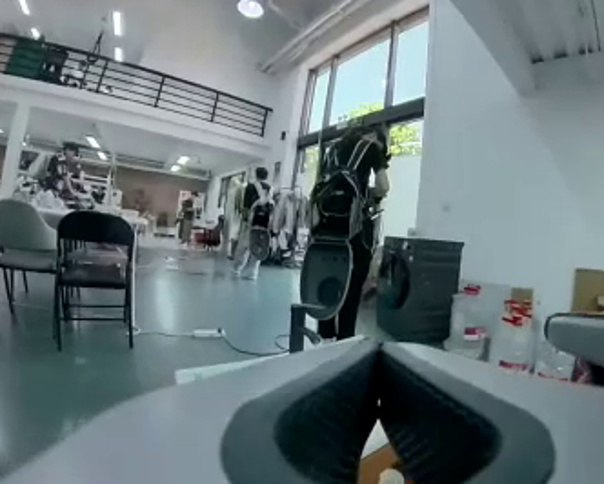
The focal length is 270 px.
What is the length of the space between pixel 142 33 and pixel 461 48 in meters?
5.919

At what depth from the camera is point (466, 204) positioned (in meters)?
2.380

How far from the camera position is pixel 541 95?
1.635 meters

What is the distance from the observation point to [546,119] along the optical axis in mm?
1624

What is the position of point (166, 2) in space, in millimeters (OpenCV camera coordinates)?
(-3154, -4777, 4460)

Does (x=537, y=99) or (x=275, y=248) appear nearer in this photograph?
(x=537, y=99)

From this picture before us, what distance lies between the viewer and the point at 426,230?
109.93 inches

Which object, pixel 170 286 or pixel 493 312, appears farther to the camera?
pixel 170 286

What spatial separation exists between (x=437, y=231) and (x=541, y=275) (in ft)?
3.793

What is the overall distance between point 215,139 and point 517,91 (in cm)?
560.0

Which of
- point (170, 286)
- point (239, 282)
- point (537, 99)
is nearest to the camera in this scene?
point (537, 99)

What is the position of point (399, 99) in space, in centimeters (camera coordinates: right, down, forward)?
(140.1, -218.2, 361.8)

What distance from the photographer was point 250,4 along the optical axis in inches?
165.55

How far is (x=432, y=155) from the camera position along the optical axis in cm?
272.6

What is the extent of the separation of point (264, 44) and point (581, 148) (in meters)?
6.853

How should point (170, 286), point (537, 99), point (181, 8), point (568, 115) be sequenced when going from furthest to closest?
1. point (181, 8)
2. point (170, 286)
3. point (537, 99)
4. point (568, 115)

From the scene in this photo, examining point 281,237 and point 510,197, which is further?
point 281,237

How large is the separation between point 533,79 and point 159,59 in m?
6.463

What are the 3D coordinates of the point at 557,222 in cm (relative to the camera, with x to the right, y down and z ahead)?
(207.2, -11.3, 162.3)

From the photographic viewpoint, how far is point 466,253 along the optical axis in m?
2.383

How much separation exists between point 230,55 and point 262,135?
79.88 inches

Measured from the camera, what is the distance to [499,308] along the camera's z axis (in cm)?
155.6

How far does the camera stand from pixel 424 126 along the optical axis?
9.206 ft
